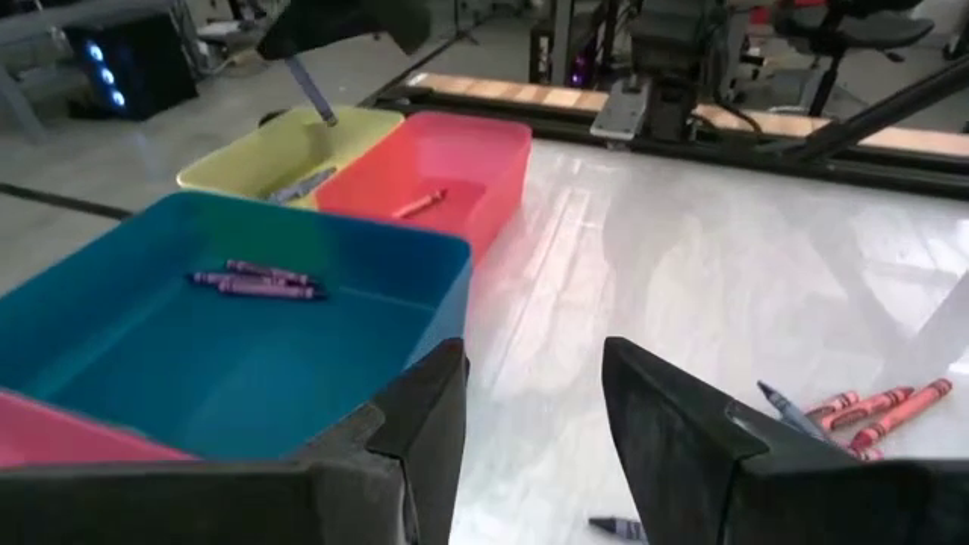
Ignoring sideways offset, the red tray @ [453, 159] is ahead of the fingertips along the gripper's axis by 0.414 m.
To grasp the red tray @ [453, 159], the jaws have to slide left.
